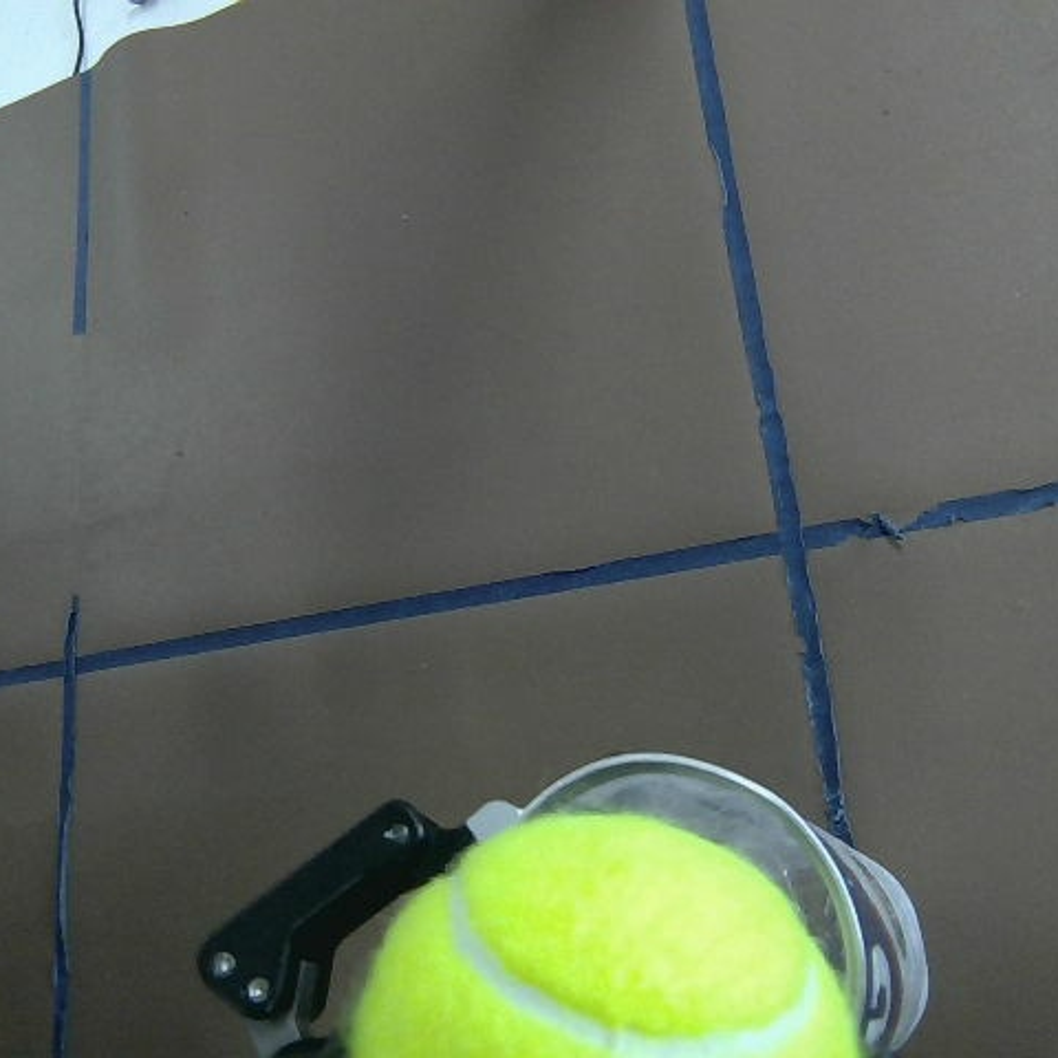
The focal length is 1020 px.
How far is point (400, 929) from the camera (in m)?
0.14
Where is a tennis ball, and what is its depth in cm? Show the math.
Position in the image: (585, 935)
Edge pixels: (386, 936), (807, 936)
Span in pixels = 807 - 386 = 421 px
Physical span: about 5.6 cm
Depth = focal length * physical span / span in pixels = 1020 * 5.6 / 421 = 13.6 cm
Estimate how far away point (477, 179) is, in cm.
53.9
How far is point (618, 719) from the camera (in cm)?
44.8
